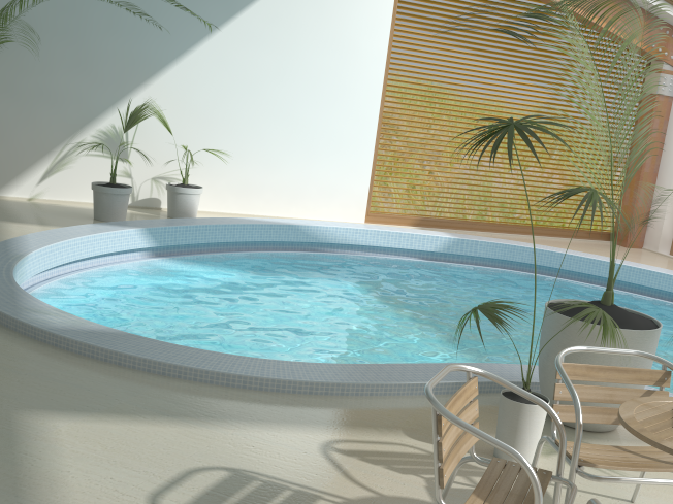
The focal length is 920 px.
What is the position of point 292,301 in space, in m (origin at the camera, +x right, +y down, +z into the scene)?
(-0.40, 0.45, 8.34)

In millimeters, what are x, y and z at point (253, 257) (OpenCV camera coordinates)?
(-909, 61, 10147)

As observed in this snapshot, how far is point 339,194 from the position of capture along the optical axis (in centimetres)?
1166

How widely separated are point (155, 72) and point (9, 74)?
152cm

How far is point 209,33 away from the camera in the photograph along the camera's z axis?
10.7 metres

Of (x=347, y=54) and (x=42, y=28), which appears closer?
(x=42, y=28)

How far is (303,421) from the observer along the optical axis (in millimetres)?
4690

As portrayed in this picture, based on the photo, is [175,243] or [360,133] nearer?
[175,243]

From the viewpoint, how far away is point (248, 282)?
8.86m

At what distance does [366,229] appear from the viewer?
1103cm

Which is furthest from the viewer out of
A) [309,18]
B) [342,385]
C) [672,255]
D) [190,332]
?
[672,255]

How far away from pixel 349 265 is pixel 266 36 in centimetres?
289

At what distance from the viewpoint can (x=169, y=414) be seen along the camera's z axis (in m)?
4.56

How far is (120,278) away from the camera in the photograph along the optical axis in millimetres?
8368

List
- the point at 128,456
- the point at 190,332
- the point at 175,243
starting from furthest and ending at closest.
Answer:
the point at 175,243 → the point at 190,332 → the point at 128,456

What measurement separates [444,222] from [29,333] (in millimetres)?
7744

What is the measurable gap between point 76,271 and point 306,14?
4446 millimetres

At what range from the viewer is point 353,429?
4657 millimetres

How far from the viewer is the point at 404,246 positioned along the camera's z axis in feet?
36.7

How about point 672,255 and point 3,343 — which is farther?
point 672,255

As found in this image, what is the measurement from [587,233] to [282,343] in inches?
302

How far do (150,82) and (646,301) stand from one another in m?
6.24

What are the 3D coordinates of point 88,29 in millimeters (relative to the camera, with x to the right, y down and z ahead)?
(-2678, -2404, 10238)
